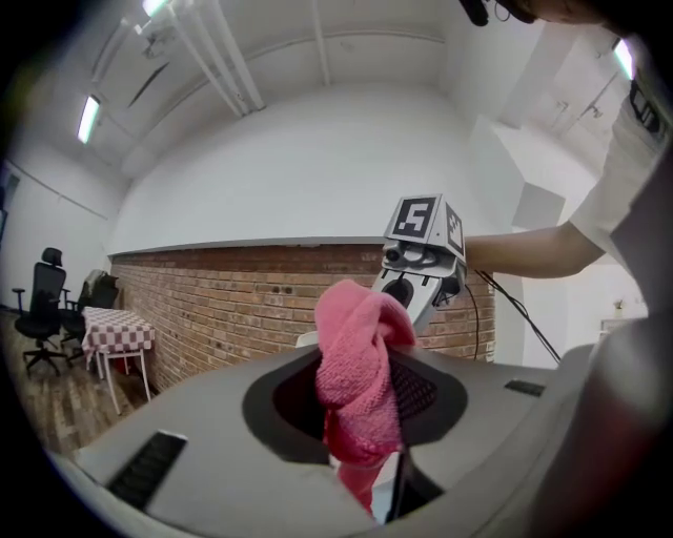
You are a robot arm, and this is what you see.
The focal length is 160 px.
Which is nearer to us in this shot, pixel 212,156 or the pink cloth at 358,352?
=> pink cloth at 358,352
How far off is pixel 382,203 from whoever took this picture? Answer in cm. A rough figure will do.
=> 66
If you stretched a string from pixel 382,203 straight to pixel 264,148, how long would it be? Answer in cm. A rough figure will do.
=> 86
